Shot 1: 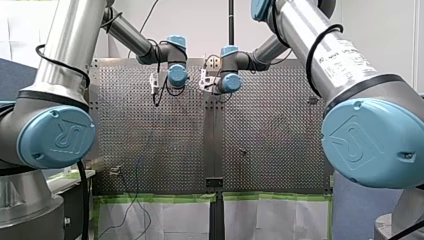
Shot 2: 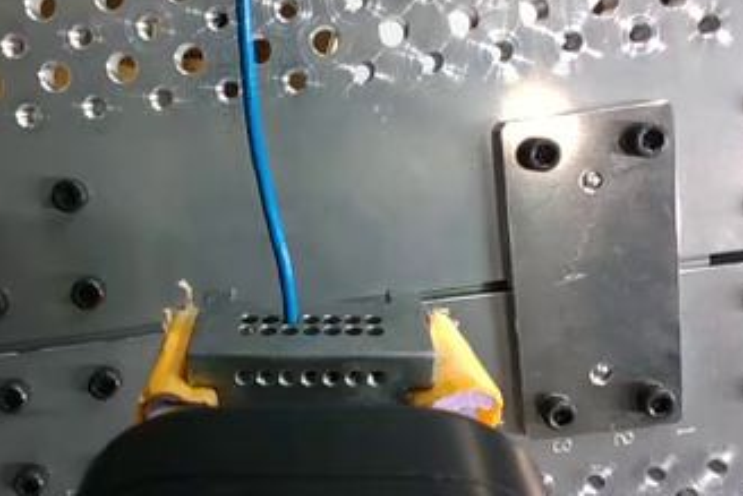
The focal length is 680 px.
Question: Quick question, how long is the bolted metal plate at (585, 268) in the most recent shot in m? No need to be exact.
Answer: 0.10 m.

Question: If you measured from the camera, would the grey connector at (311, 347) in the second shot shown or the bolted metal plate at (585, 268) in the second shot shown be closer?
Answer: The grey connector.

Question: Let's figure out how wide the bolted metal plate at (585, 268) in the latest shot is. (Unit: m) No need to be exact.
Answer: 0.05 m.

